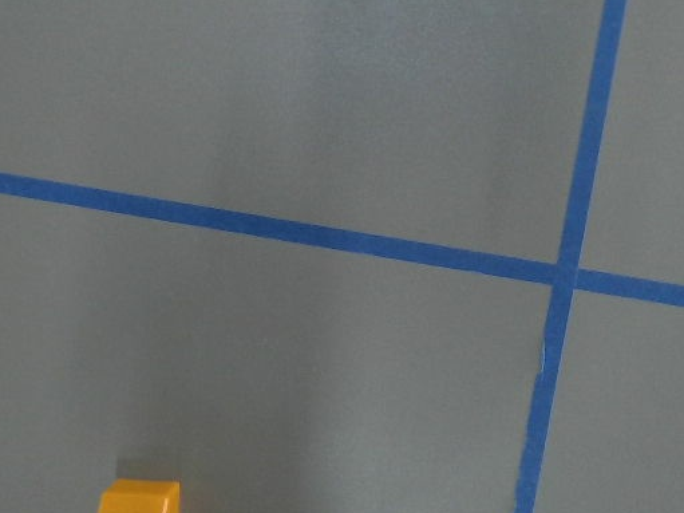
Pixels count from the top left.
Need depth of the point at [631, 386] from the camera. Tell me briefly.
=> Around 29.0 centimetres.
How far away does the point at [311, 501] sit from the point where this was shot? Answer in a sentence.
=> That's 29.1 centimetres.
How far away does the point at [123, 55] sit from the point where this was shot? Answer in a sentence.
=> It's 29.1 centimetres away.
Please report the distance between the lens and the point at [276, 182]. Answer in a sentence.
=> It's 29.1 centimetres away.
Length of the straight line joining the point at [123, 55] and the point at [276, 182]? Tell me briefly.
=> About 9.4 centimetres apart.
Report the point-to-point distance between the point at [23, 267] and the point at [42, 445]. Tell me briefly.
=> ~8.6 centimetres
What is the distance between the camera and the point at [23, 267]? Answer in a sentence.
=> It's roughly 29.2 centimetres from the lens.
